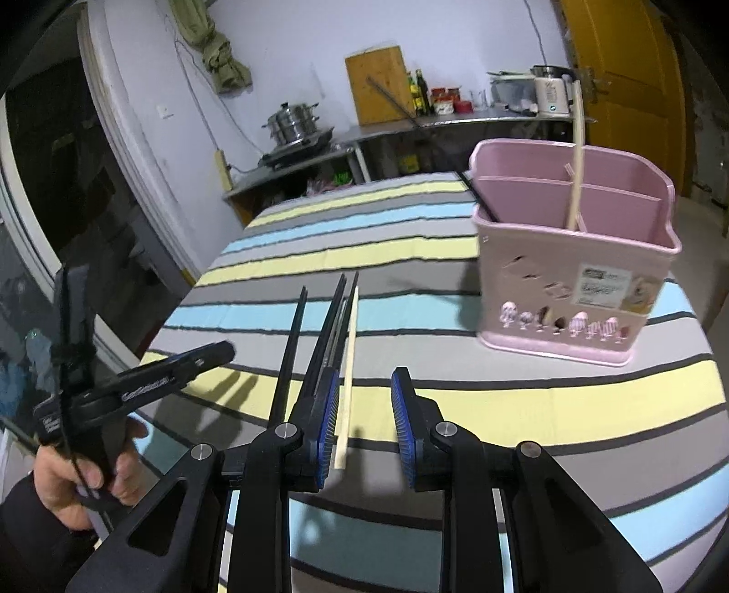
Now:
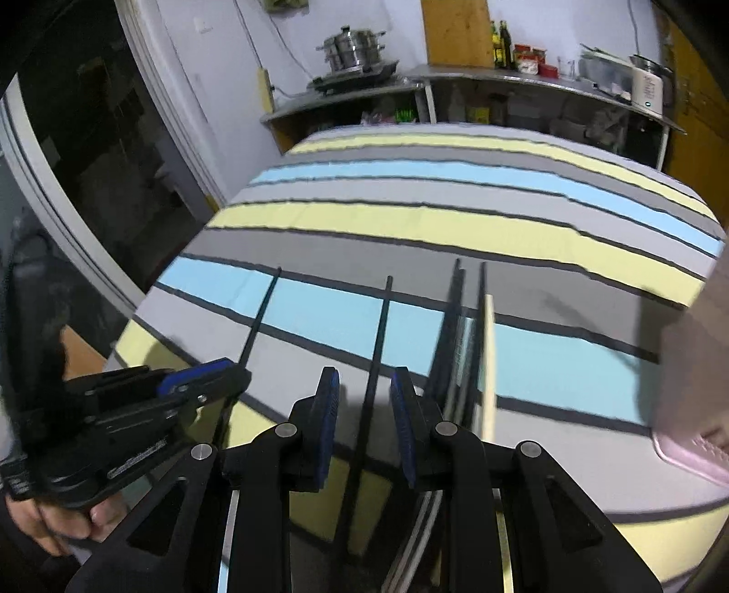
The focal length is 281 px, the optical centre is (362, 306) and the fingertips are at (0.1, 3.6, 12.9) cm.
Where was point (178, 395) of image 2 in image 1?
[178, 359]
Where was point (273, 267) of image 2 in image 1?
[243, 301]
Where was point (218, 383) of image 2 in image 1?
[214, 348]
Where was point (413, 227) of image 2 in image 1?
[321, 263]
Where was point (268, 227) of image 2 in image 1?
[237, 279]
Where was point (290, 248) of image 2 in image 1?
[252, 289]
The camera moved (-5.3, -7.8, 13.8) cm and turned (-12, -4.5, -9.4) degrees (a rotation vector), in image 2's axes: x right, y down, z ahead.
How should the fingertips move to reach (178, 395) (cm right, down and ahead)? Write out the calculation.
Same point in image 1: (178, 359)
Lens distortion: too large to triangulate
Depth by eye: about 12.1 cm
Right of the camera: about -9.9 cm
Down from the camera: about 4.8 cm
From the fingertips = (right, down, depth) - fingertips = (-9.9, 4.8, 12.1) - (0.1, 3.6, 12.9) = (-10.0, 1.2, -0.8) cm
Would the fingertips close on that exact spot? no
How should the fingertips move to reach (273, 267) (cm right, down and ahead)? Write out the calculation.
Same point in image 1: (243, 301)
Lens distortion: small
Without the rotation = (243, 301) rotated by (12, 4.5, 9.4) degrees = (272, 224)
Parallax in y = 224 - 267 = -43 px
Pixels from centre = 224 - 306 = -82 px
Depth = (focal length * move down - pixels from centre * move ahead) / parallax = (281 * (-7.8) - (-82) * 13.8) / (-43) = (-2191.8 - (-1131.6)) / (-43) = -1060.2 / (-43) = 24.7 cm
Right of the camera: about -8.2 cm
Down from the camera: about -3.5 cm
From the fingertips = (right, down, depth) - fingertips = (-8.2, -3.5, 24.7) - (0.1, 3.6, 12.9) = (-8.3, -7.1, 11.8) cm
Would the fingertips close on that exact spot? no
